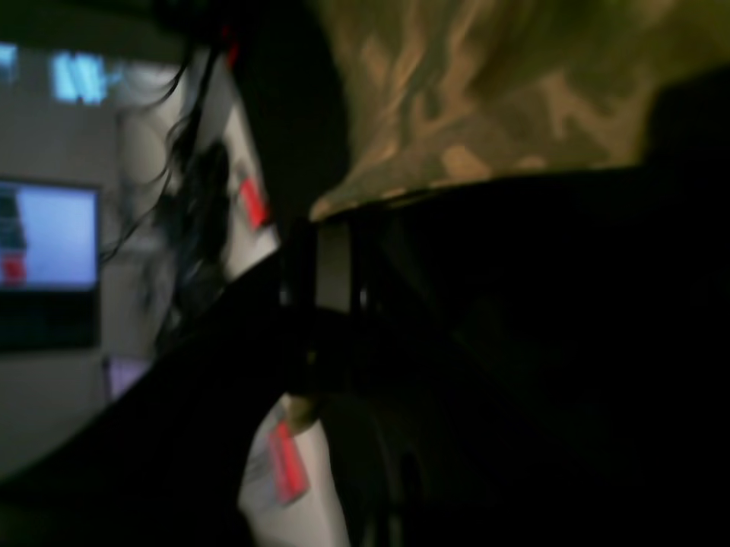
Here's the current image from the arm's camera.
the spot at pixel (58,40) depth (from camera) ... 20.9in
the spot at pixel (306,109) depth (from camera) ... 15.1in
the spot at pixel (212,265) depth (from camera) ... 25.7in
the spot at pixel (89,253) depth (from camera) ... 34.4in
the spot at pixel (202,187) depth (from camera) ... 24.1in
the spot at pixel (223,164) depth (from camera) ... 24.2in
